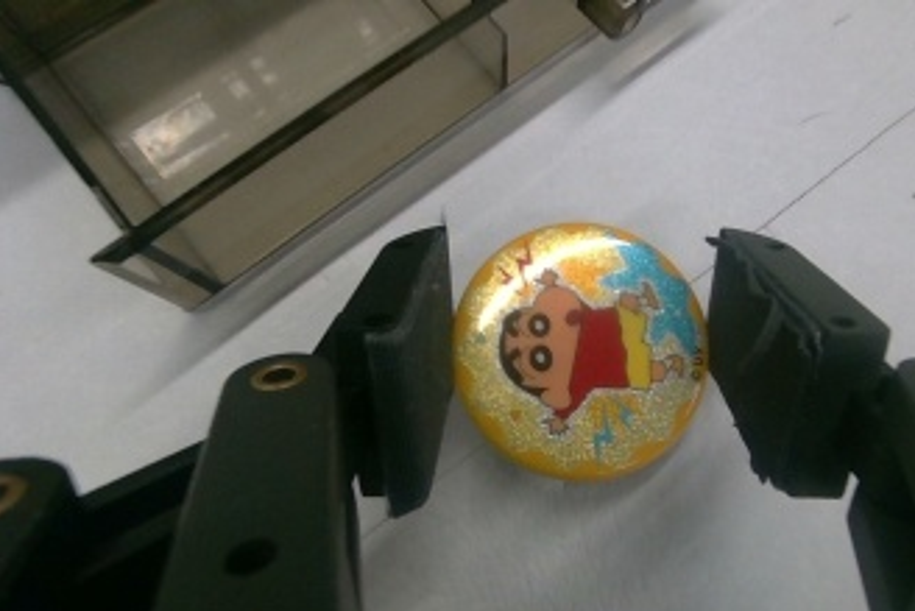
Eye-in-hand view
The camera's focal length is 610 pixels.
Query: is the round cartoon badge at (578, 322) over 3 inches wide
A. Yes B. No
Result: B
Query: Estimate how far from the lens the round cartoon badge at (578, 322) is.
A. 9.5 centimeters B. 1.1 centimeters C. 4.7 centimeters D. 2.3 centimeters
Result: A
